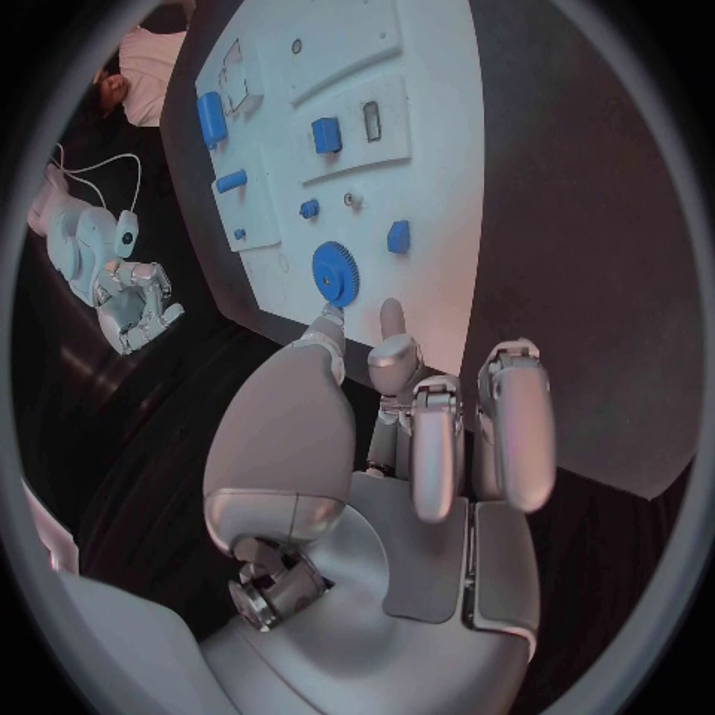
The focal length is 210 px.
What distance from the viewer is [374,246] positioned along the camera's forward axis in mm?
184

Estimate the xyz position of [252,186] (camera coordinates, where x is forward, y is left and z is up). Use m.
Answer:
(0.201, 0.139, 0.174)

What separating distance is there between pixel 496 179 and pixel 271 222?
9.75 inches

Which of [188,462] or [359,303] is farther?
[188,462]

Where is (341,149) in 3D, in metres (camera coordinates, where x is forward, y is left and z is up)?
(0.136, 0.017, 0.140)

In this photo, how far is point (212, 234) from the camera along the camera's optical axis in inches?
14.32

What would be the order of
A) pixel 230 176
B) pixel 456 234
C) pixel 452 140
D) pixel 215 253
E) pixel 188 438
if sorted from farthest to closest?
1. pixel 188 438
2. pixel 215 253
3. pixel 230 176
4. pixel 456 234
5. pixel 452 140

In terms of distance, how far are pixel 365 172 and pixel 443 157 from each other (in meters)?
0.07

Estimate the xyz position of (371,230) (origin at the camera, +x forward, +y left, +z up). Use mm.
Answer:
(176, -9, 96)

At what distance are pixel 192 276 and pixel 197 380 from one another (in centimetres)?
37.0

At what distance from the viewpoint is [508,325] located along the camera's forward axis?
0.15 meters

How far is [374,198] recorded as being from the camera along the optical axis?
157 mm

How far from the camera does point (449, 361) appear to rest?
0.674 feet

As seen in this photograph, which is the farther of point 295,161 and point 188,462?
point 188,462

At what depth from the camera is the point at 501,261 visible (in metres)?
0.13

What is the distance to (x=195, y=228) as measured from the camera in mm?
408

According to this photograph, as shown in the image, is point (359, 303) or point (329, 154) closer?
point (329, 154)

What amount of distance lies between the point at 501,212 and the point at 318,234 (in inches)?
7.18

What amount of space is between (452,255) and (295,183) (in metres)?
0.17

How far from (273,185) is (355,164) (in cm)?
12.5

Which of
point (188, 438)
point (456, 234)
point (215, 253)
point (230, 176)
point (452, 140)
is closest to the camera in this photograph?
point (452, 140)

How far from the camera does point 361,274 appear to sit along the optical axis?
210 mm

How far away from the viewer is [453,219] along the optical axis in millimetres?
135
